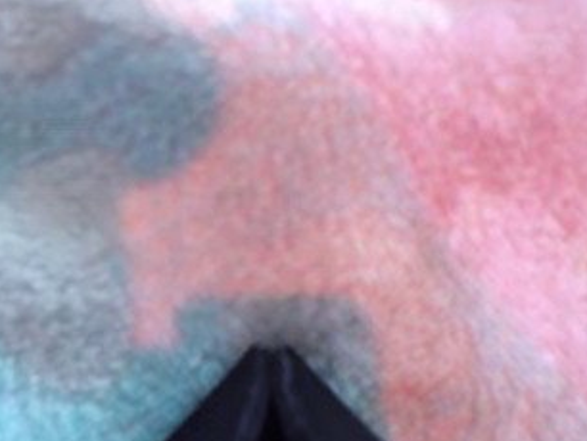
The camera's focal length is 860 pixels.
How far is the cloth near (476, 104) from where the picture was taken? 13.6 cm
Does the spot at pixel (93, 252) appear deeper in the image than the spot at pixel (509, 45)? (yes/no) no
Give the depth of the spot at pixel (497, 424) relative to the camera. 12.8 cm
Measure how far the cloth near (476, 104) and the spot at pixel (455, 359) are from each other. 3.9 cm
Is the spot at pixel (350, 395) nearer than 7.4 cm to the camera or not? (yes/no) no
